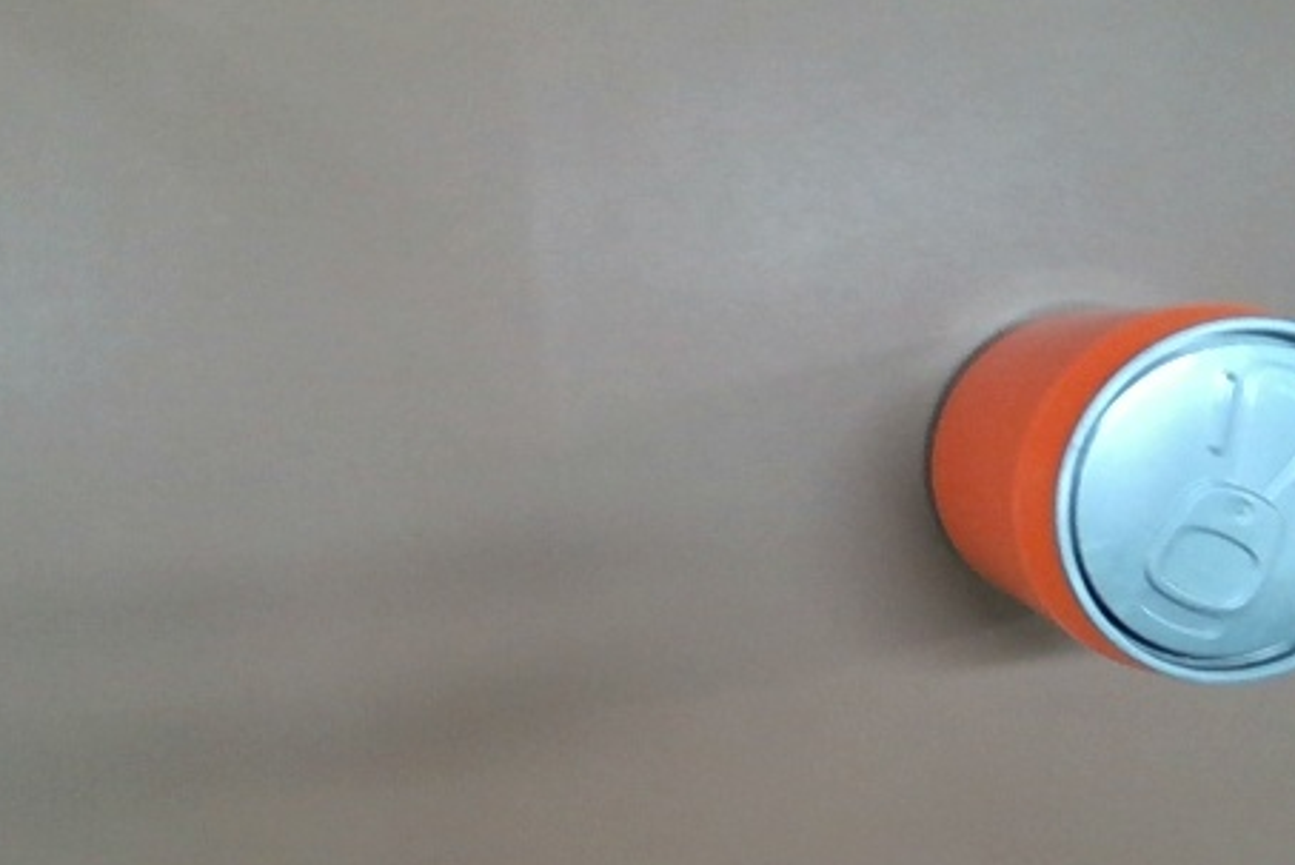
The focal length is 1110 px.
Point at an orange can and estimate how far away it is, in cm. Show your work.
Pixel: (1185, 481)
Endpoints: (1178, 309), (1178, 675)
Span in pixels = 675 - 309 = 366 px
True span ≈ 16.8 cm
Depth = focal length · true span / span in pixels = 1110 · 16.8 / 366 = 51.0 cm
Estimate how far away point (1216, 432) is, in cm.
48.8
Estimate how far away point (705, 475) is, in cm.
70.3
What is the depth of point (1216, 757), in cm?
72.6
